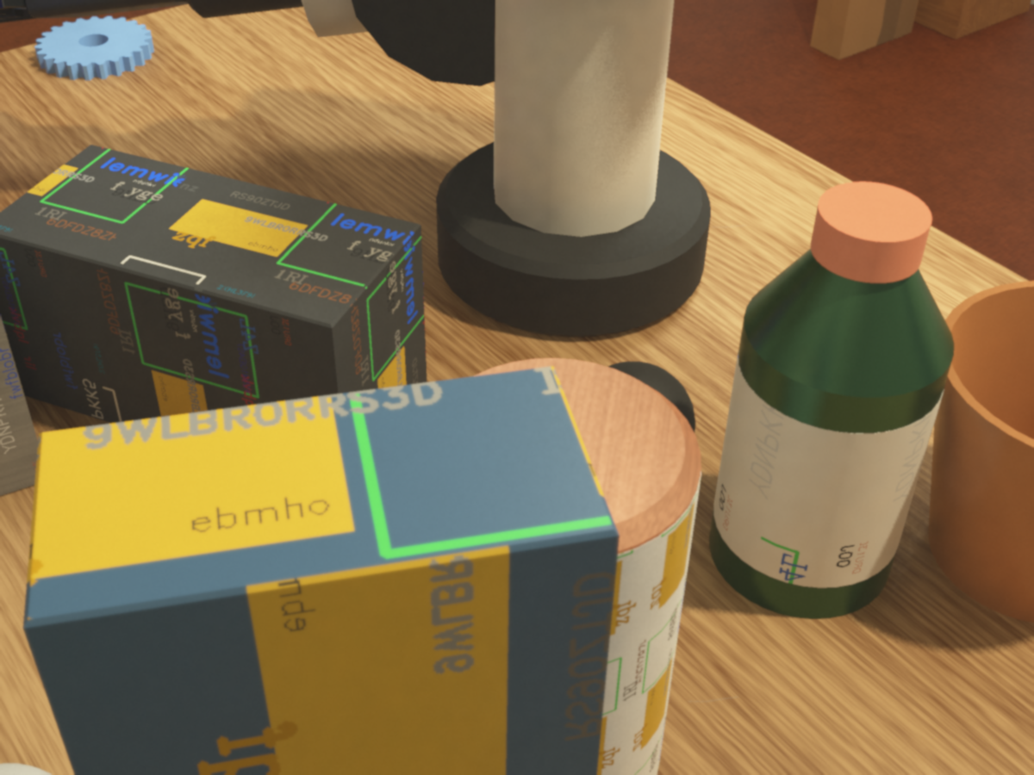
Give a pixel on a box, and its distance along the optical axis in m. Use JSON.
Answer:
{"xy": [202, 292], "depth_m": 0.416}

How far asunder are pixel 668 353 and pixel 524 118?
0.107 metres

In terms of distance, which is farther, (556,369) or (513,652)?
(556,369)

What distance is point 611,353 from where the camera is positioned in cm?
51.5

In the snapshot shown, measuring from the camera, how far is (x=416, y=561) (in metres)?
0.198

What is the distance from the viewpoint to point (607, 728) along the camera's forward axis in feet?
1.031

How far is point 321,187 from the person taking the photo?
607 mm

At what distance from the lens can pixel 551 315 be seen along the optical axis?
0.511 meters

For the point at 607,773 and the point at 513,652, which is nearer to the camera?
the point at 513,652

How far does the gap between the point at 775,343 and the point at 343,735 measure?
0.620 feet

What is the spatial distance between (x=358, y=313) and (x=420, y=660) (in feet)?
0.721

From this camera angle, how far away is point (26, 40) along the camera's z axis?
2.559m

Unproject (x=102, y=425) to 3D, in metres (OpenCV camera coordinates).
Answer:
(-0.070, 0.006, 0.220)

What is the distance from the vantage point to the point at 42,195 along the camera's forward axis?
45.8 cm

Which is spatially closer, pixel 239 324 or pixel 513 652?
pixel 513 652

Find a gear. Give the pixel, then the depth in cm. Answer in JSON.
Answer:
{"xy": [94, 48], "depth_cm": 69.4}

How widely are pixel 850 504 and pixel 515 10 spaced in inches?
8.38

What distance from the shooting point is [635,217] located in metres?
0.522

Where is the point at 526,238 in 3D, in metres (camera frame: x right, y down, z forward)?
(0.004, -0.058, 0.513)
